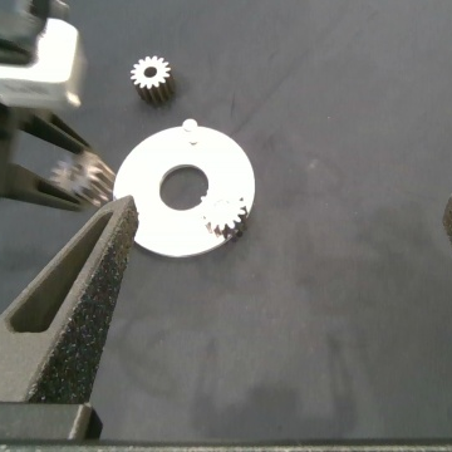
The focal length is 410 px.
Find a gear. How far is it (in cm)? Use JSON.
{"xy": [151, 77], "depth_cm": 43.9}
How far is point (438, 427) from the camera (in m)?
0.321
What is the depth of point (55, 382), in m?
0.074
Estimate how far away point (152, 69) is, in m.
0.433
